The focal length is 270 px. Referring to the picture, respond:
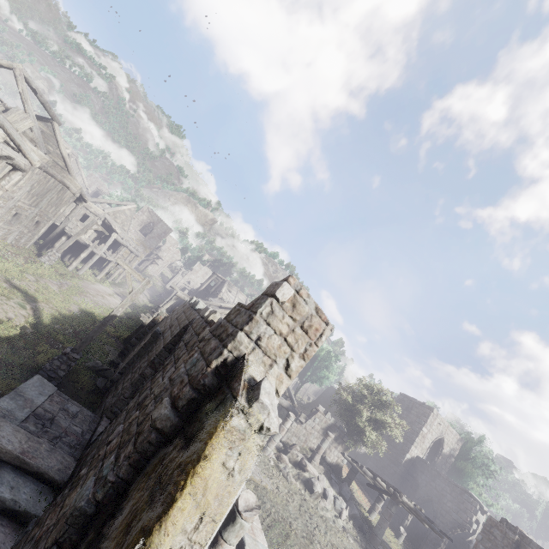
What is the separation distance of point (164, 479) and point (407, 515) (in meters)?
30.1

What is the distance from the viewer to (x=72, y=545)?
11.6ft

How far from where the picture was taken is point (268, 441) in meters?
17.1

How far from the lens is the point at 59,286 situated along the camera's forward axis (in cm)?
1809

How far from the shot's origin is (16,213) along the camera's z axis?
1752cm

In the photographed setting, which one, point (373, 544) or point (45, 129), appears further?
point (45, 129)

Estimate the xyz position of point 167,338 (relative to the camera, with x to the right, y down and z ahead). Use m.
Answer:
(-4.03, 2.41, 10.37)

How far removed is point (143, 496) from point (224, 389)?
4.71 feet

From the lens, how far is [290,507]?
13.5 m

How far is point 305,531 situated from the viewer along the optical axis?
12.6 meters

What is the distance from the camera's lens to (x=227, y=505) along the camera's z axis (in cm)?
305

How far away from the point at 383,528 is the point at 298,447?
646 cm

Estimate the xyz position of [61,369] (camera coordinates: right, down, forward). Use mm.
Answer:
(-7432, 3305, 9570)

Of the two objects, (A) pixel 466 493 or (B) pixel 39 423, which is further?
(A) pixel 466 493

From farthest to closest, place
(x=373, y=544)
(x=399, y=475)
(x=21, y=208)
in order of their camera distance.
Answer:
1. (x=399, y=475)
2. (x=21, y=208)
3. (x=373, y=544)

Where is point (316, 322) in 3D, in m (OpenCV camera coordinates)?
(0.72, 0.84, 4.75)

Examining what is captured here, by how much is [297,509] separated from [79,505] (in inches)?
547

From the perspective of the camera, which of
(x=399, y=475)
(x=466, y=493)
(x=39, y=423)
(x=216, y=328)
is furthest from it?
(x=399, y=475)

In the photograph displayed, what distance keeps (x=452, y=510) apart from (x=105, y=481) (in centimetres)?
2902

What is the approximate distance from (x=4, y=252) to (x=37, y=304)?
584 cm

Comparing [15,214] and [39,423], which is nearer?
[39,423]

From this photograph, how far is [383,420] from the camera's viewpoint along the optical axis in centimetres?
2208

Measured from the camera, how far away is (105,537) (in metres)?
3.12
